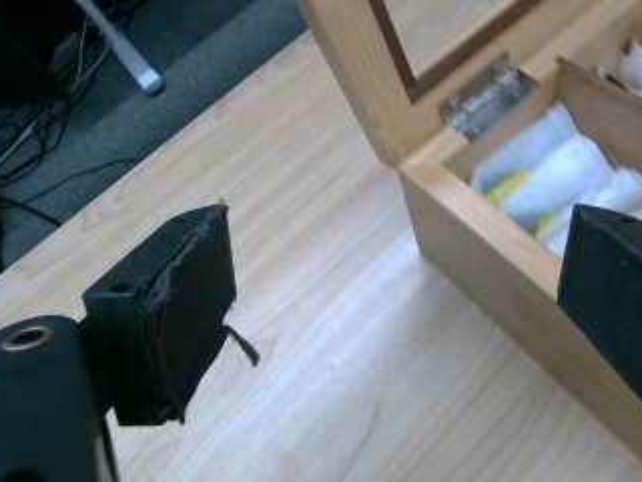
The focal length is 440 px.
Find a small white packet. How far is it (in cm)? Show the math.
Location: (518, 155)
Edge pixels: (511, 139), (533, 165)
Span in the image = √((533 − 511)² + (165 − 139)²) = 34 px
Real span ≈ 1.5 cm
Distance = focal length × real span / span in the image = 440 × 1.5 / 34 = 19.4 cm
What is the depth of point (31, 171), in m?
1.398
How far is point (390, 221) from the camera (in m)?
0.244
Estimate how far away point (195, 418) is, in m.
0.217
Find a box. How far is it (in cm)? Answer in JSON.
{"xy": [556, 37], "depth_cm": 18.1}
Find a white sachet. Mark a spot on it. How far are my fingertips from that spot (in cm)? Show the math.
Where the fingertips would meet: pixel (405, 249), depth ≈ 11.2 cm
White sachet: pixel (574, 169), depth ≈ 17.9 cm
Ahead = object depth − fingertip depth = 17.9 − 11.2 = 6.7 cm
Right of the fingertips ≈ 7.6 cm
Down from the fingertips ≈ -3.2 cm
Straight-line distance = √(ahead² + right² + down²) = √(6.7² + 7.6² + (-3.2)²) = 10.6 cm
